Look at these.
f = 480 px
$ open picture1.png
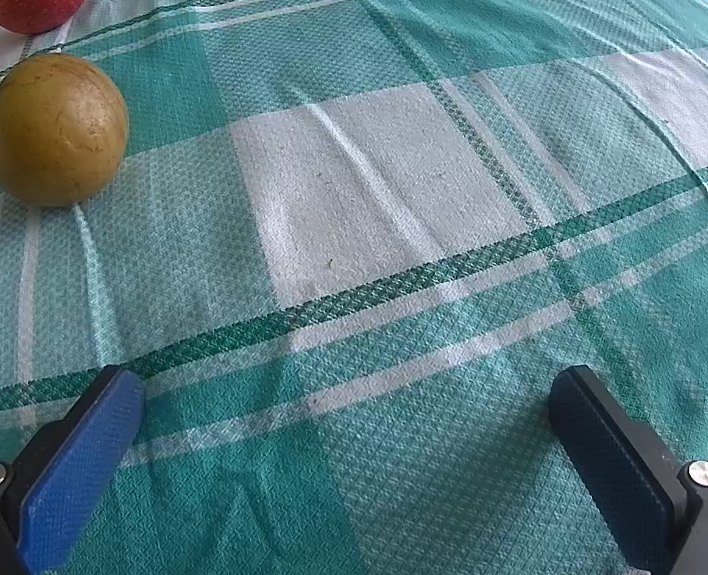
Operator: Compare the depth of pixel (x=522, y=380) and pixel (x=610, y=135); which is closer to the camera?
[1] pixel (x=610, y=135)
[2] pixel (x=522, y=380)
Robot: [2]
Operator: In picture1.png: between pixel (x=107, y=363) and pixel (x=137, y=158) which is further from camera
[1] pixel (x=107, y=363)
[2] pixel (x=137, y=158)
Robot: [2]
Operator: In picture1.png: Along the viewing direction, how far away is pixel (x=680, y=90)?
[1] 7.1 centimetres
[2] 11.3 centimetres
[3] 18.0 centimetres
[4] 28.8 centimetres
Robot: [3]
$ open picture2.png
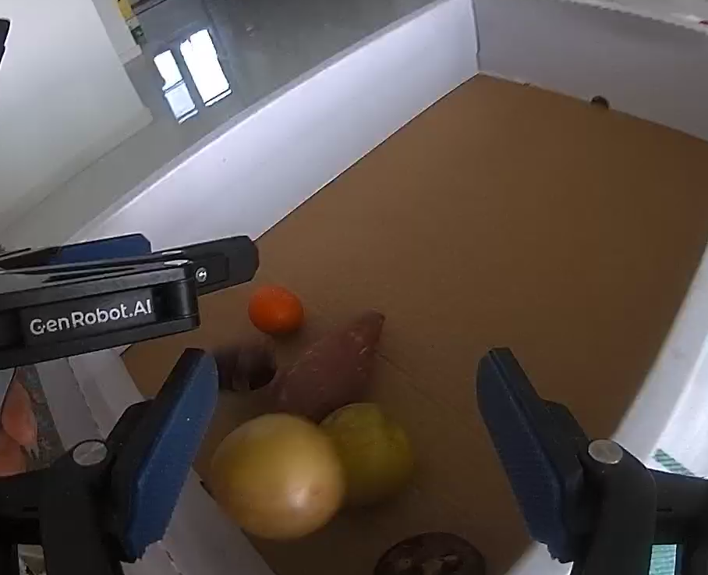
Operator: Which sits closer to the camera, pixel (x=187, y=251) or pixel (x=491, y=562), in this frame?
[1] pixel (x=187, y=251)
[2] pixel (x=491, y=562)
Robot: [1]
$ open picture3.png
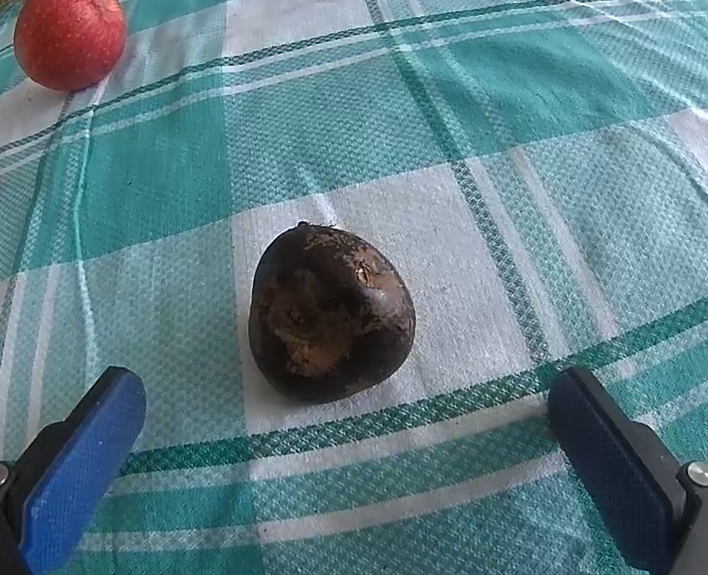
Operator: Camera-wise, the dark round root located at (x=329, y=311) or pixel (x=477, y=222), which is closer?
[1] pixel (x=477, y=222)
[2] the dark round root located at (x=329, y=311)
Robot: [2]
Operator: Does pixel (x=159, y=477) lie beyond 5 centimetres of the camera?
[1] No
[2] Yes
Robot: [2]
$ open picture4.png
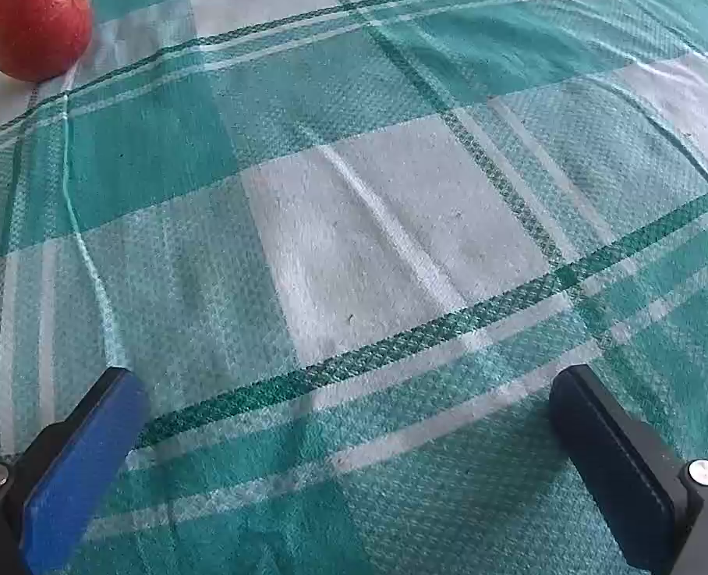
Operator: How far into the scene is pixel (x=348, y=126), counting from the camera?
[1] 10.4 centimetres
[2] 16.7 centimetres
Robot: [2]
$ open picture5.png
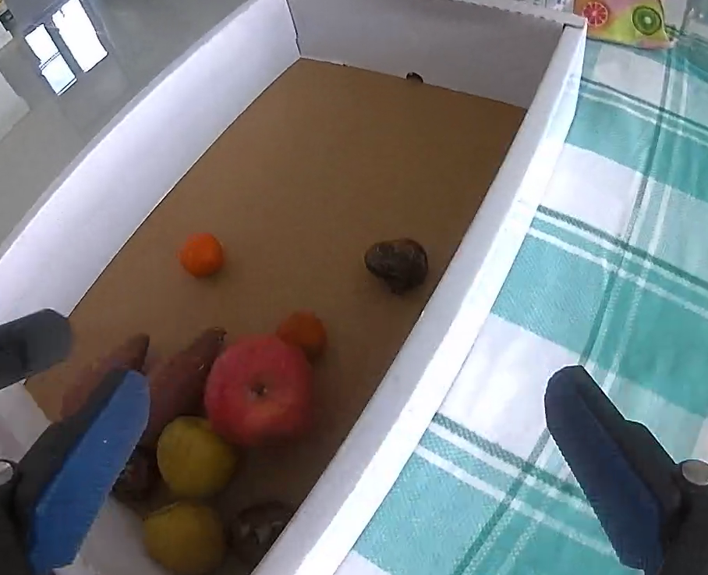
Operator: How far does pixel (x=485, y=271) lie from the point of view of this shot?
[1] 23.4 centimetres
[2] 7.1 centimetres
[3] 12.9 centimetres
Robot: [1]
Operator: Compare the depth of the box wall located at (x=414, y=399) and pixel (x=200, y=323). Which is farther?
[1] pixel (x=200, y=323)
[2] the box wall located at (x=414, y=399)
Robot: [1]
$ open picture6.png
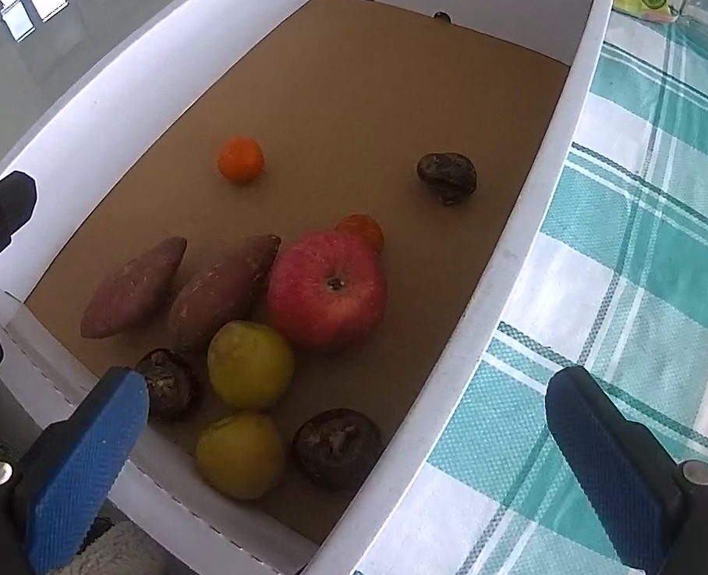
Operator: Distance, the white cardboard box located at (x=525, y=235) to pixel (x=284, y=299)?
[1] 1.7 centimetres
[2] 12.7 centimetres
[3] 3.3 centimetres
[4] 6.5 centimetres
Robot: [2]
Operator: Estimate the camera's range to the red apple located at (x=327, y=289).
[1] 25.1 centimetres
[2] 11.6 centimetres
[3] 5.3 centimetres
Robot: [1]
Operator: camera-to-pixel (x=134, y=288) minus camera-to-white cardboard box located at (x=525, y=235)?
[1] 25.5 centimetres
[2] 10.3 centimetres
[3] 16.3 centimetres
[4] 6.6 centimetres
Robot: [4]
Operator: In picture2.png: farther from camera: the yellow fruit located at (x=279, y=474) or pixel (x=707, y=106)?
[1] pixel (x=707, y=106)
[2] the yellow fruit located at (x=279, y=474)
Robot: [1]
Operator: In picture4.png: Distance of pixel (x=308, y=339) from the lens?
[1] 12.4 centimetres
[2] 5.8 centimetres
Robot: [1]
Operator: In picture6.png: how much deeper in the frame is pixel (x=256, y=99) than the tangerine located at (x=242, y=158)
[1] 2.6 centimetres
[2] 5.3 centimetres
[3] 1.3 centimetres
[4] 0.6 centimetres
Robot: [2]
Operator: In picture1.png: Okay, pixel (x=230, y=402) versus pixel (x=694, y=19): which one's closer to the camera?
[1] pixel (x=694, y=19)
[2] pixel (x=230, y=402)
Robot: [2]
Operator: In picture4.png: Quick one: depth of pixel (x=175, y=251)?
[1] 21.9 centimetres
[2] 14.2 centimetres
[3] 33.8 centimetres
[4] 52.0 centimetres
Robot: [2]
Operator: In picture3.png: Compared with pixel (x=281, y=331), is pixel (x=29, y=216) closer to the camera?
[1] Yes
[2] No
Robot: [2]
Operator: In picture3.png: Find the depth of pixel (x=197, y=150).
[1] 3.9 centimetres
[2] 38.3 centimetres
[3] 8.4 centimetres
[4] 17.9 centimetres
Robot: [4]
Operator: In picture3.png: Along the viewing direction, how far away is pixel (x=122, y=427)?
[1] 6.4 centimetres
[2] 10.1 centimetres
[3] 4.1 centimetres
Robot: [2]
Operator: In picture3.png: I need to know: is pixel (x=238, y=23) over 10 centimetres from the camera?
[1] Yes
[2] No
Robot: [1]
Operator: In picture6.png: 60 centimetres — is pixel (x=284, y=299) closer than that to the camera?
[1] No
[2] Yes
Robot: [2]
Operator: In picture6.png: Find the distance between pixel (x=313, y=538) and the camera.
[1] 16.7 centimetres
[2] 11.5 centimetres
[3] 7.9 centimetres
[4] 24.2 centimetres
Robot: [4]
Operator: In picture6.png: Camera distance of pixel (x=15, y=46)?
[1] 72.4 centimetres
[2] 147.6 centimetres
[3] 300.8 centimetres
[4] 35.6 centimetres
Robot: [2]
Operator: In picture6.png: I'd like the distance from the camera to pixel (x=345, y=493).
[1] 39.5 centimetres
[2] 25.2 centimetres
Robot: [2]
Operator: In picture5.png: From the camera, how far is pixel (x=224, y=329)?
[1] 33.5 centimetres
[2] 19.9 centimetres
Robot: [1]
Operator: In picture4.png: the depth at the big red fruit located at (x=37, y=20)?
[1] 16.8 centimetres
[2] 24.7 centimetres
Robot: [1]
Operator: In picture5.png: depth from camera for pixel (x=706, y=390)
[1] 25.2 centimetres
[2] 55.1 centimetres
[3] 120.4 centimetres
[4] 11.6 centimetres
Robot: [1]
